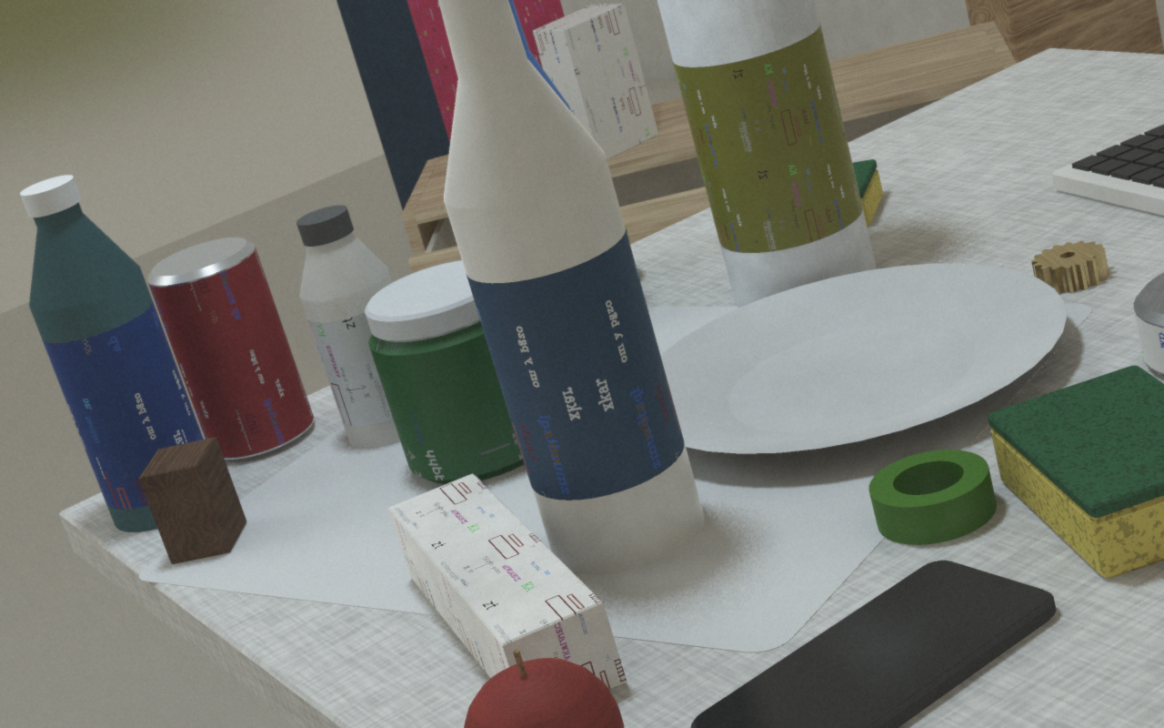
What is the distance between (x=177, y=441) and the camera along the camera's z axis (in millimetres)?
1148

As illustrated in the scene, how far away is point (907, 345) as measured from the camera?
3.598 feet

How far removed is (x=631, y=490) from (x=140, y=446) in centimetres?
33.7

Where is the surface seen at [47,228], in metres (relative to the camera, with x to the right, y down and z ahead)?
(-0.292, -0.074, 1.110)

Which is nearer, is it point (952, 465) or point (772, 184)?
point (952, 465)

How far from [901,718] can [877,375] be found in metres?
0.33

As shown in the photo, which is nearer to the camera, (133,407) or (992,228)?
(133,407)

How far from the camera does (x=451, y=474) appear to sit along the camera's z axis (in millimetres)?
1088

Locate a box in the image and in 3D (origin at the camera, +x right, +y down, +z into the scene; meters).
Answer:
(501, 582), at (-0.035, 0.095, 0.879)

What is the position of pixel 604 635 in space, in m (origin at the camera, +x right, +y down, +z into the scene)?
(0.009, 0.113, 0.843)

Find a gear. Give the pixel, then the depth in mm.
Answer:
(1071, 266), 1110 mm

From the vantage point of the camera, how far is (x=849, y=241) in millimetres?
1194

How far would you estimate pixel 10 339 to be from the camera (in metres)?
5.15

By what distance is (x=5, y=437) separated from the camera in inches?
174.70

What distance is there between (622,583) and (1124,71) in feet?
2.36

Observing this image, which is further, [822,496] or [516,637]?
[822,496]

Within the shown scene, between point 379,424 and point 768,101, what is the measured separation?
11.39 inches

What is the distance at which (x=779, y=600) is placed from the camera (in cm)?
88.3

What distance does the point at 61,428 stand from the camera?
4391 millimetres
